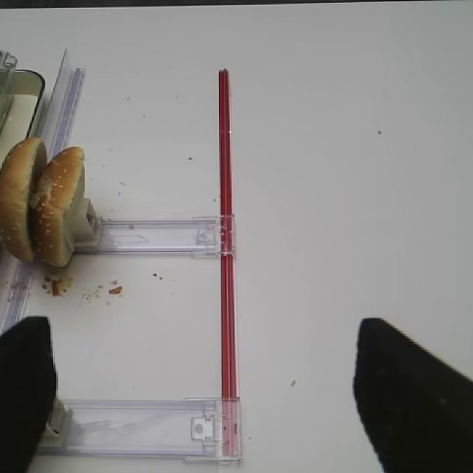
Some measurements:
Is 200 millimeters more than the distance from the fingertips to the sesame bun halves at column 40, row 202? Return a boolean.
false

